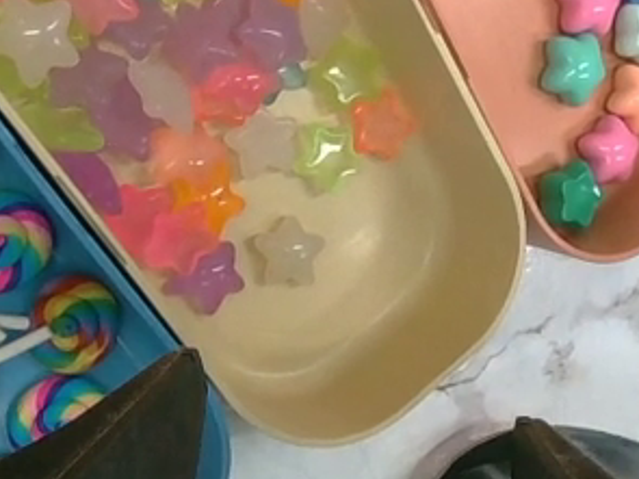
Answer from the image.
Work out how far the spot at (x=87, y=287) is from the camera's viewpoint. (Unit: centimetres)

23.1

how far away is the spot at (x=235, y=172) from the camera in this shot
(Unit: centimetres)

24.4

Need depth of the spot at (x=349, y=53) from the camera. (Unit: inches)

10.1

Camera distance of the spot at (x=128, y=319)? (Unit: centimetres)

23.8

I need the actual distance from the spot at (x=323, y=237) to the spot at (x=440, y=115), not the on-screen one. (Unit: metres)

0.050

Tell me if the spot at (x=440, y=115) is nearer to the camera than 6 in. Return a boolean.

false

